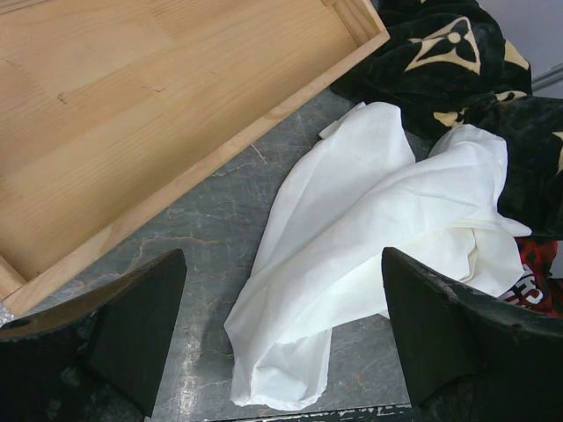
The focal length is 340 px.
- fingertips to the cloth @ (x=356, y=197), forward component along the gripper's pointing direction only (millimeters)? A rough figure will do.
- 205 millimeters
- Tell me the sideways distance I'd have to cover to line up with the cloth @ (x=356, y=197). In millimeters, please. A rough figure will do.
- 91 millimeters right
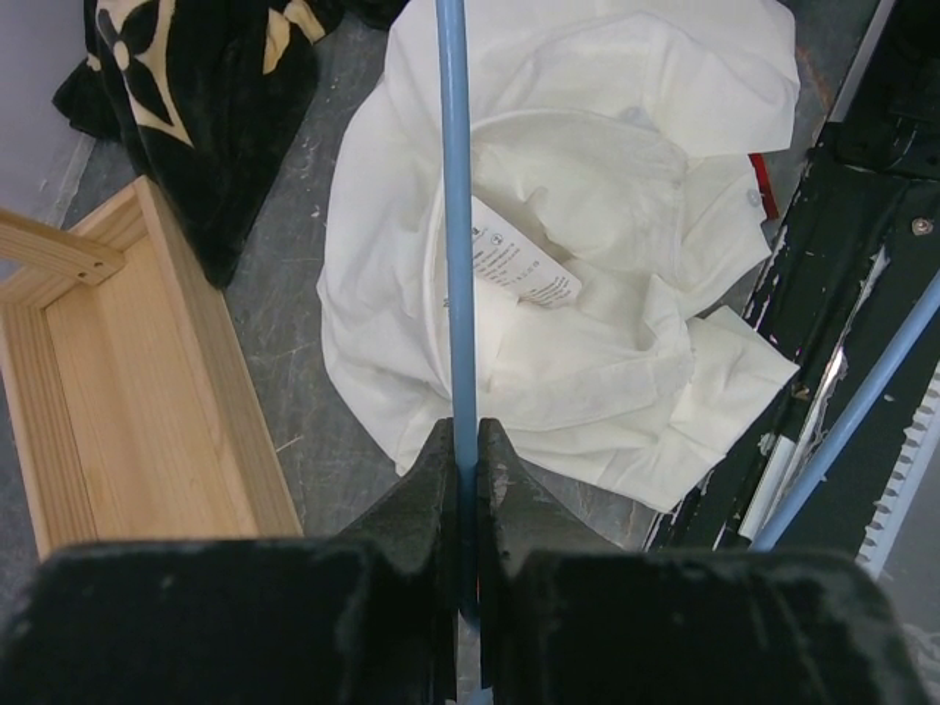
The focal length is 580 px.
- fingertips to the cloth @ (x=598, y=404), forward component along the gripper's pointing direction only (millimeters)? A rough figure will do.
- 105 millimeters
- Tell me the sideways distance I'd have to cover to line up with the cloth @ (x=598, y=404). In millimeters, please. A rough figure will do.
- 71 millimeters right
